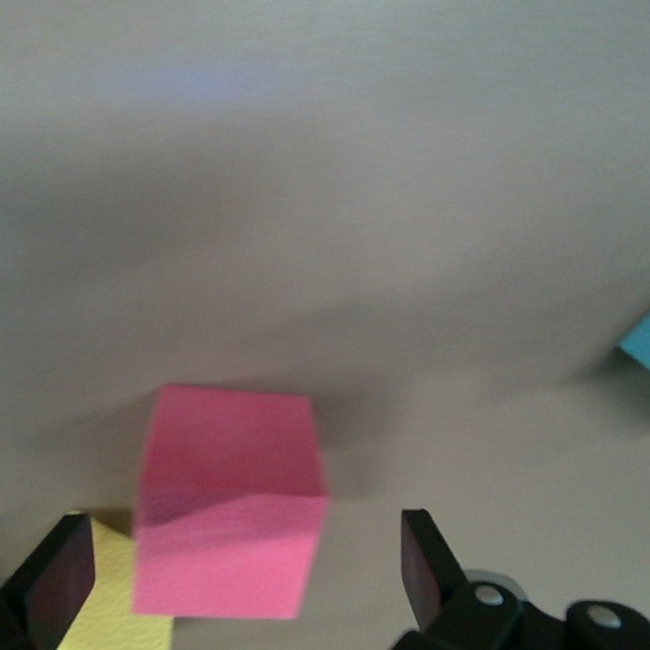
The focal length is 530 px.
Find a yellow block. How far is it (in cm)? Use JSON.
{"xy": [104, 623], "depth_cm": 21.1}
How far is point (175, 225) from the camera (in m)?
0.181
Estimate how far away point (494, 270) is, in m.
0.198
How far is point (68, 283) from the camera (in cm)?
18.7
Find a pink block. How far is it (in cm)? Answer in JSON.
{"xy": [233, 494], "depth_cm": 16.4}
